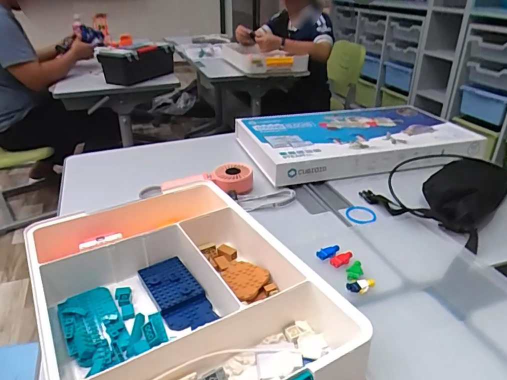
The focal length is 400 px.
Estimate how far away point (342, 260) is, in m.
0.608
